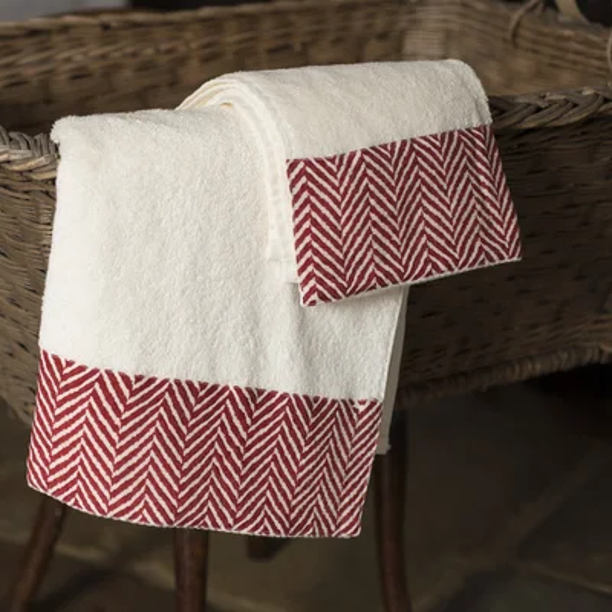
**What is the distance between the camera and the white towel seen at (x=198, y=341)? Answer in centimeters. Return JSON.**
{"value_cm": 173}

